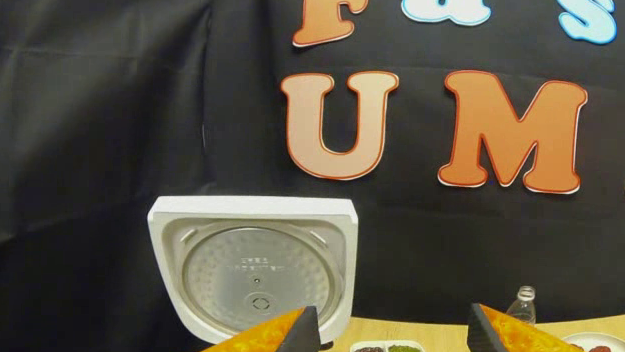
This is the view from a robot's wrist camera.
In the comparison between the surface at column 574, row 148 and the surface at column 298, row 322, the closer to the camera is the surface at column 298, row 322.
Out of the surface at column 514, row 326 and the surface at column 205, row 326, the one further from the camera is the surface at column 205, row 326.
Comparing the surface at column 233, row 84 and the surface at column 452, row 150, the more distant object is the surface at column 233, row 84.
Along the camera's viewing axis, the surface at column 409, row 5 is 70.7 centimetres out.
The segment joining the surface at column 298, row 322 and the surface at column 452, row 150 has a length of 66.6 centimetres.
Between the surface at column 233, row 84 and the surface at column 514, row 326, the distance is 106.3 centimetres.
